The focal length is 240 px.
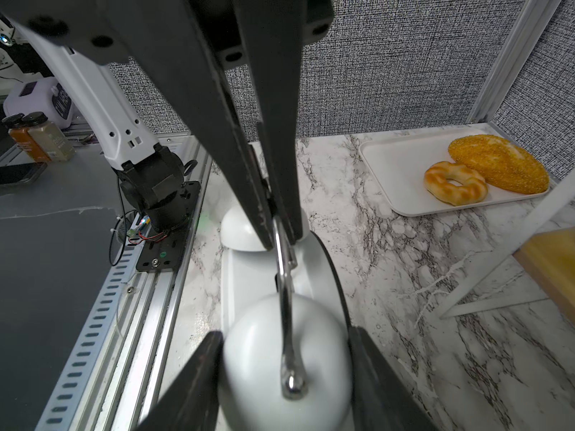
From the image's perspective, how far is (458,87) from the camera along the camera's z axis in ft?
2.121

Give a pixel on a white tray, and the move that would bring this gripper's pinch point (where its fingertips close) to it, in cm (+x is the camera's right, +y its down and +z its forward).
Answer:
(396, 168), offset (24.2, -14.6, 44.1)

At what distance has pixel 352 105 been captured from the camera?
2.193ft

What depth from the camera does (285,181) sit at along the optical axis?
0.083 metres

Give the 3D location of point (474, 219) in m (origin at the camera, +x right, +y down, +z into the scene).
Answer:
(0.338, 0.007, 0.440)

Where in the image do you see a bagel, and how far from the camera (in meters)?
[456,183], 0.474 meters

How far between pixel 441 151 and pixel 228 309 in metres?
0.628

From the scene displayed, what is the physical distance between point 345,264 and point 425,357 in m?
0.150

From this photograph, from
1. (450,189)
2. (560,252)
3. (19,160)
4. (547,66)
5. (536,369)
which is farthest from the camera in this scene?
(19,160)

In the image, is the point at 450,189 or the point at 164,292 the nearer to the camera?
the point at 164,292

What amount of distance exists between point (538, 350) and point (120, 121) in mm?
597

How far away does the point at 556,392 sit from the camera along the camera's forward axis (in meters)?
0.281

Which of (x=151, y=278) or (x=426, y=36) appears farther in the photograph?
(x=426, y=36)

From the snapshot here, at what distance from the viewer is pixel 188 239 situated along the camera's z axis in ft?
1.445

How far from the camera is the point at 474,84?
0.642m

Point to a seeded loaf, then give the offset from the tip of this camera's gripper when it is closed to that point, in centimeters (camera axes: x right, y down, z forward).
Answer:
[498, 163], offset (39.4, -13.8, 35.6)

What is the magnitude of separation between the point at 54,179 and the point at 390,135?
33.14 inches

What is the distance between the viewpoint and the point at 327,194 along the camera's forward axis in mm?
503

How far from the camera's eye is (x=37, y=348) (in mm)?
336

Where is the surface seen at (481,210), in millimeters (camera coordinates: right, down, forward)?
(359, -9, 452)
